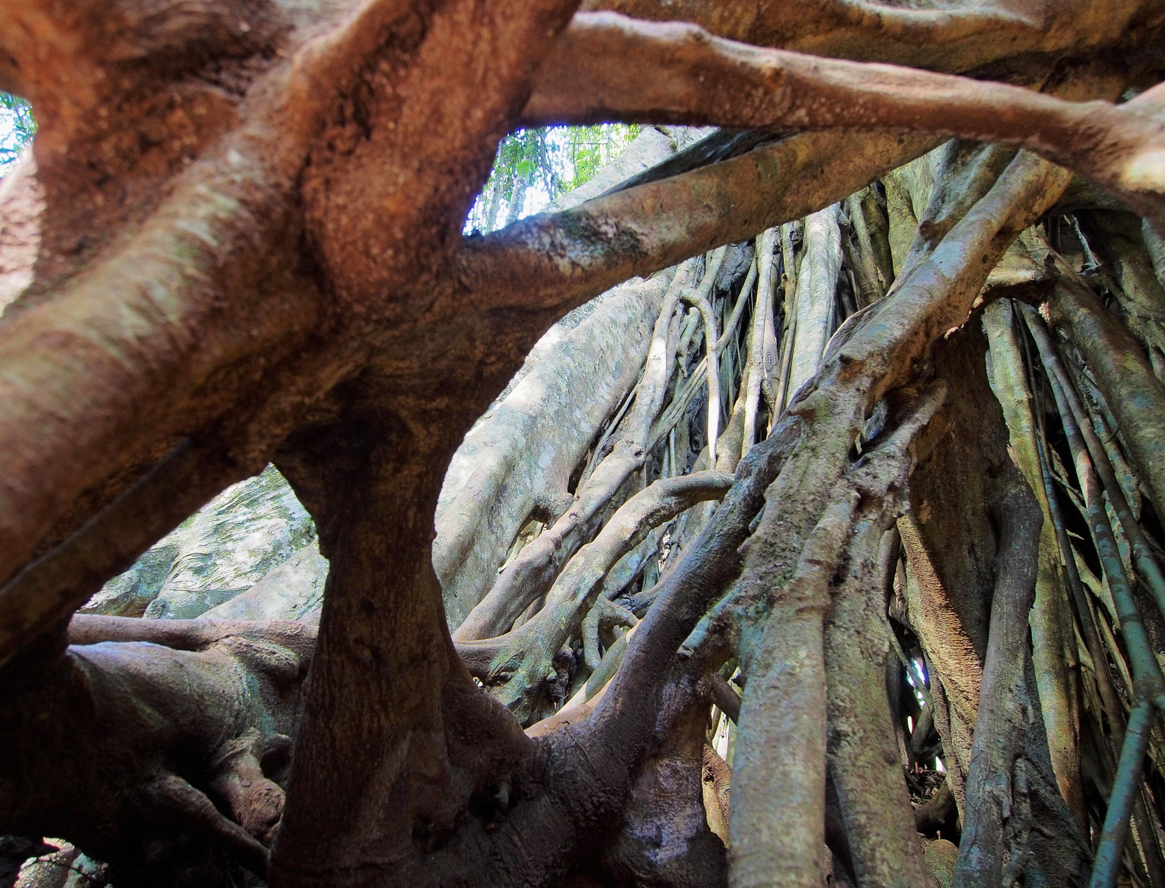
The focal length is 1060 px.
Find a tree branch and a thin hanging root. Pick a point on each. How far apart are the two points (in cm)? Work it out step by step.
Tree branch: pixel (669, 221), depth: about 168.6 cm
Thin hanging root: pixel (1049, 565), depth: about 300.2 cm
Difference across the image: about 137.6 cm
Depth difference = 300.2 - 168.6 = 131.6 cm
Distance = sqrt(difference across the image^2 + depth difference^2) = sqrt(137.6^2 + 131.6^2) = 190.4 cm
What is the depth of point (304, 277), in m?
1.320
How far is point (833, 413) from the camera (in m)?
2.012
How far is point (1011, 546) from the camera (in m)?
2.655
